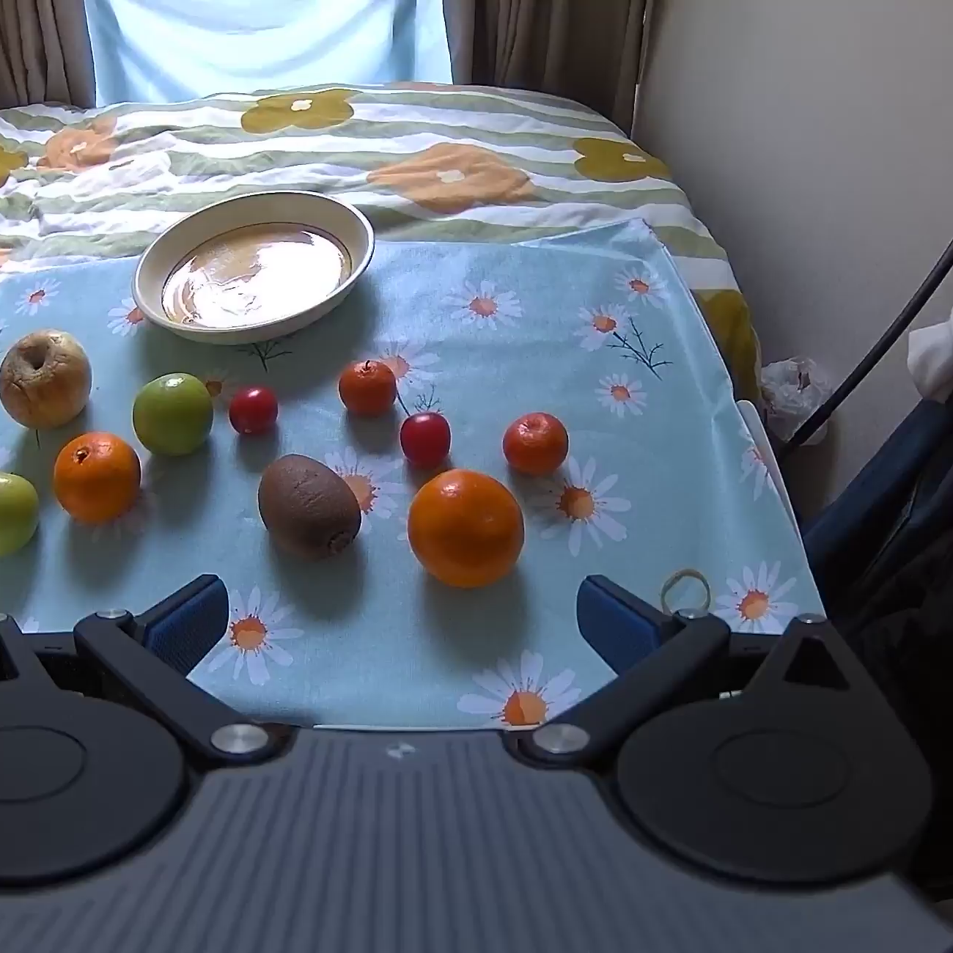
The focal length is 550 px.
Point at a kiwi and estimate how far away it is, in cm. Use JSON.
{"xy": [311, 514], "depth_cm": 28.1}
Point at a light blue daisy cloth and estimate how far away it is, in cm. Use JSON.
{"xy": [592, 332], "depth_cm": 40.8}
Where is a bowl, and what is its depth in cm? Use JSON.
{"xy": [258, 266], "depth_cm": 44.8}
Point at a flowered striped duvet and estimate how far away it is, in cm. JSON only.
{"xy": [34, 187], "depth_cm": 96.5}
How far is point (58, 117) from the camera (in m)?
1.162
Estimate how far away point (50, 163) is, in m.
1.039
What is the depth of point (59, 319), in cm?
42.9
